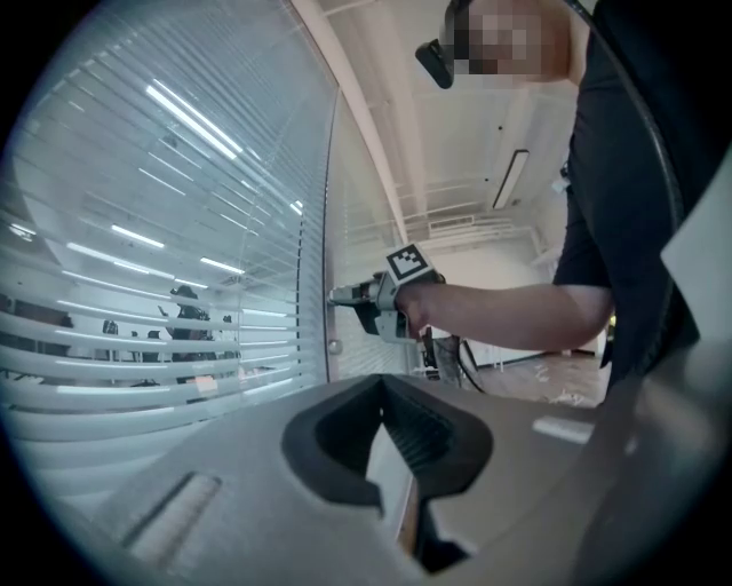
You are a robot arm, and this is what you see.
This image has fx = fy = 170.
1. Depth to point (x=394, y=339), please.
10.0 inches
2. How far away does point (x=244, y=158) sit from the point where this was shot?
7.7 inches
3. Under 22 inches from the camera, point (x=366, y=177)?
Nope
4. Which one is closer to the lens, point (x=325, y=292) or point (x=412, y=300), in this image?
Point (x=412, y=300)
5. How far is point (x=272, y=337) from me, looking through this camera?
9.0 inches
6. From where this photo was taken, how far away is point (x=503, y=188)?
69.5 inches
